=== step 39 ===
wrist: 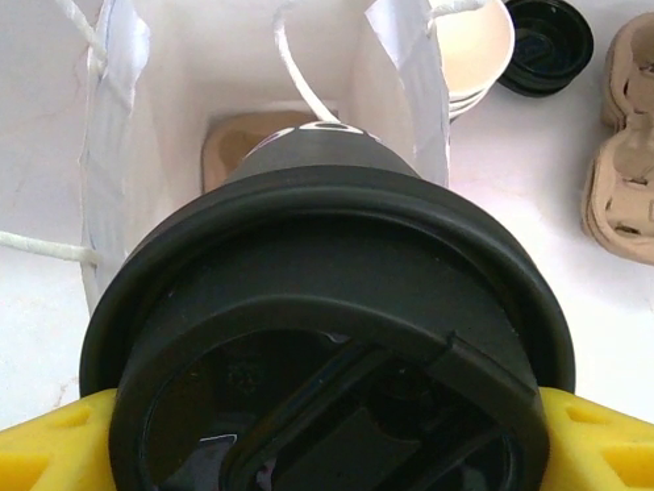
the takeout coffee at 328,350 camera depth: 2.9 inches
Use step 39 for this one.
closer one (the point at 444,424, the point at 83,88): the point at 444,424
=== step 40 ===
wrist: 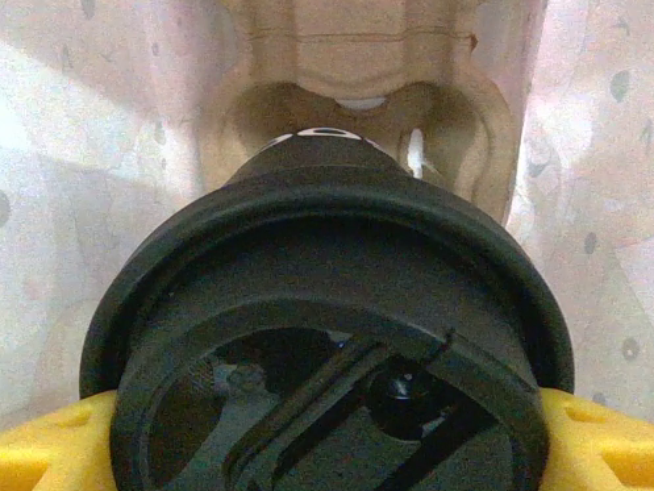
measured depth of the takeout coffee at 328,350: 2.8 inches
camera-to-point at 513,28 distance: 6.2 inches
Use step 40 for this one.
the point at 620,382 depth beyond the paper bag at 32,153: 1.0 inches
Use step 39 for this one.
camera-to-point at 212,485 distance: 3.3 inches
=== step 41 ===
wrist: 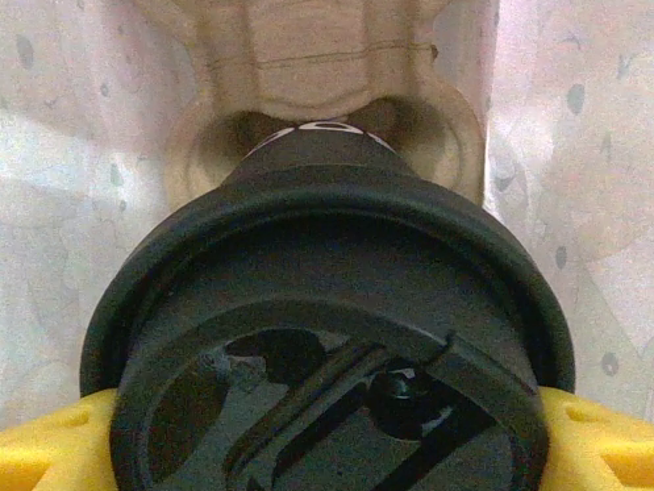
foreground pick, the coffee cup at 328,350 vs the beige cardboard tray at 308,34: the coffee cup
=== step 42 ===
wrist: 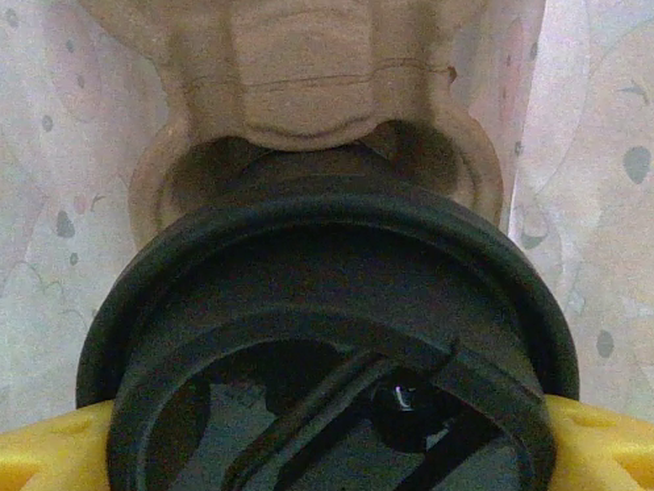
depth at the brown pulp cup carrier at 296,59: 4.7 inches
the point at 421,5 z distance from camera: 4.6 inches
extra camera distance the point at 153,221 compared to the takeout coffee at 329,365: 2.6 inches
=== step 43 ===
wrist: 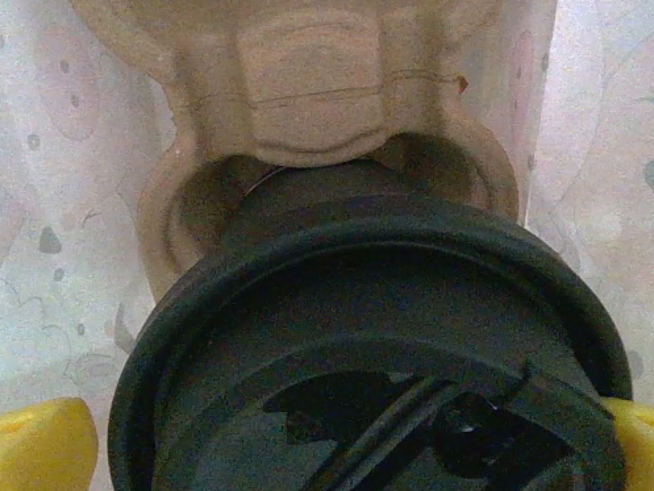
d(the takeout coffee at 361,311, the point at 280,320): 0.5 inches
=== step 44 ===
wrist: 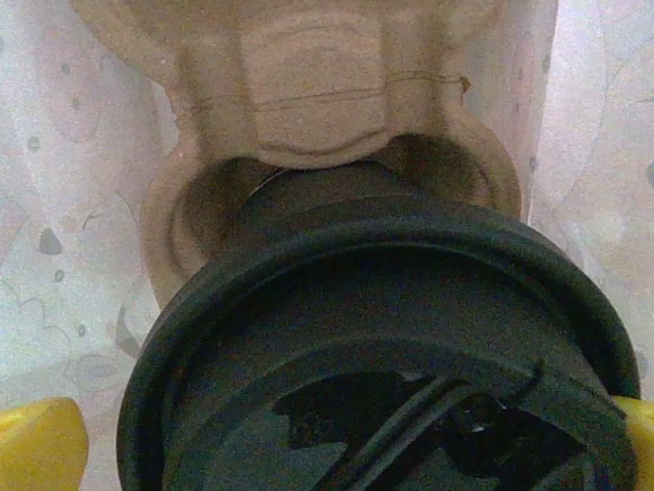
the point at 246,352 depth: 3.0 inches
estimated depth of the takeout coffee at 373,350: 2.7 inches
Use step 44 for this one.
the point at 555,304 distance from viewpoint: 3.6 inches
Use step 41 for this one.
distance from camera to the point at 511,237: 3.3 inches
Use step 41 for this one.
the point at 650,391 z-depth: 4.2 inches
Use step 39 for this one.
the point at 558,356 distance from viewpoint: 3.5 inches
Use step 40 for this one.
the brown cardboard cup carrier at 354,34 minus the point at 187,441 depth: 3.0 inches
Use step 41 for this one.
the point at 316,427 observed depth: 2.9 inches
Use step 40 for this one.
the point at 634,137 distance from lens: 4.7 inches
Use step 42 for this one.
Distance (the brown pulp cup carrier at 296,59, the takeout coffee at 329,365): 3.0 inches
